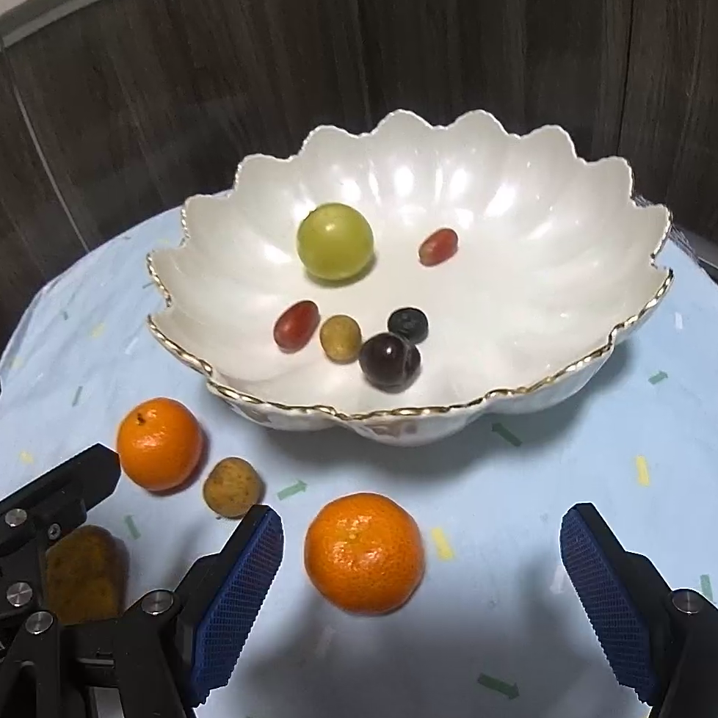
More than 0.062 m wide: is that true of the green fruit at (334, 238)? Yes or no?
no

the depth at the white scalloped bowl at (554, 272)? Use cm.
about 26.3 cm

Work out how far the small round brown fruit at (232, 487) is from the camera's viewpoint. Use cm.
about 18.0 cm

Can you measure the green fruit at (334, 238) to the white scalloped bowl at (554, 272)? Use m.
about 0.134 m

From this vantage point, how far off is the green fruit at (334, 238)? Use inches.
about 9.8 in

